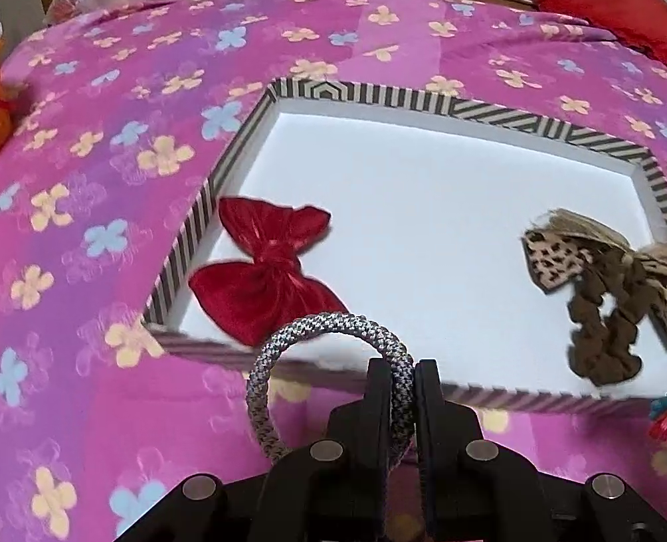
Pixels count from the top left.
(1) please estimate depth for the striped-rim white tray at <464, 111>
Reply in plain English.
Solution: Around 29.5 cm.
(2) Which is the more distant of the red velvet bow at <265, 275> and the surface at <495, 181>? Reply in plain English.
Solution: The surface at <495, 181> is farther.
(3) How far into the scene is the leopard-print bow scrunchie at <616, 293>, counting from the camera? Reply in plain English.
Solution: It's roughly 21.4 cm from the lens.
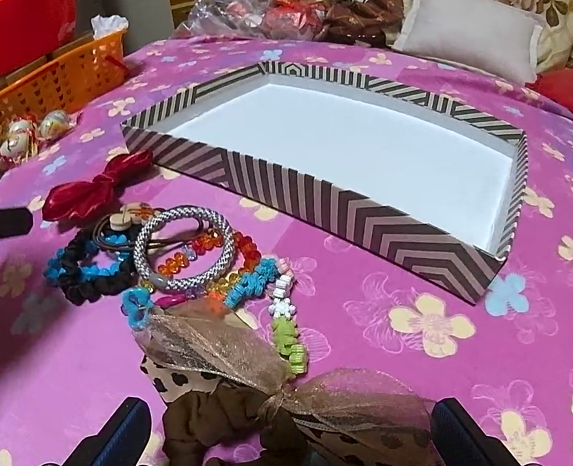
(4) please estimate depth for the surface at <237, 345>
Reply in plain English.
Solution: Around 11.8 cm.
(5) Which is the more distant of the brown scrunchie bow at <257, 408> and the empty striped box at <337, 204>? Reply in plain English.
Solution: The empty striped box is farther.
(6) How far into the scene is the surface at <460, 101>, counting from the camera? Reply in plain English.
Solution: It's roughly 41.8 cm from the lens.
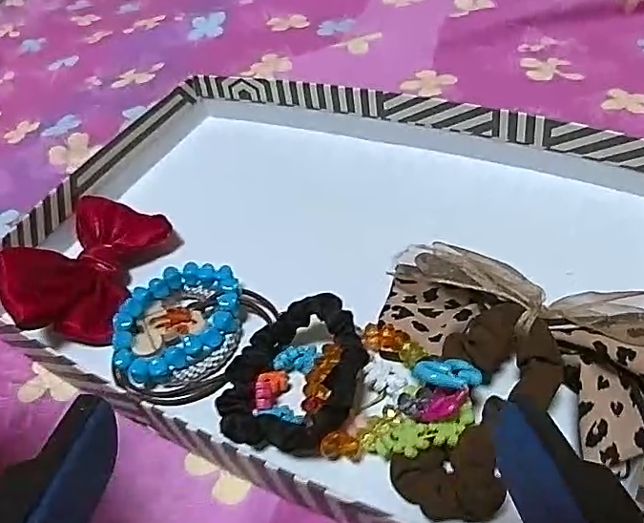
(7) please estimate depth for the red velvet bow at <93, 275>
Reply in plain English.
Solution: Around 28.8 cm.
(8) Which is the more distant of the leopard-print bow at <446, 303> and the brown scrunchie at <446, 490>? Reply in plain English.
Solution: The leopard-print bow is farther.
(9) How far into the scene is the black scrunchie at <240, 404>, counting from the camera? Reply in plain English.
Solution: It's roughly 23.1 cm from the lens.
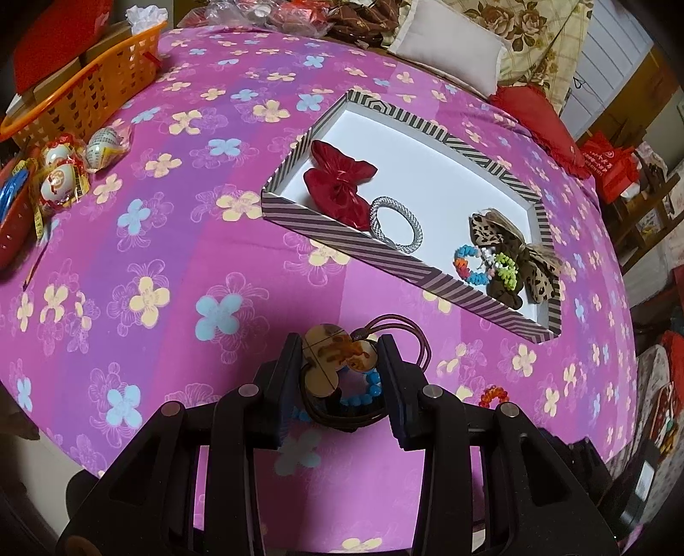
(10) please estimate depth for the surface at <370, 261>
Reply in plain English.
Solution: Around 22.0 cm.
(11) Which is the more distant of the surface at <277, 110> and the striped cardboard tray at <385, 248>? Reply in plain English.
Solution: The surface at <277, 110> is farther.
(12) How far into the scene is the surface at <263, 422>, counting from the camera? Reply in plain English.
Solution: It's roughly 7.0 cm from the lens.
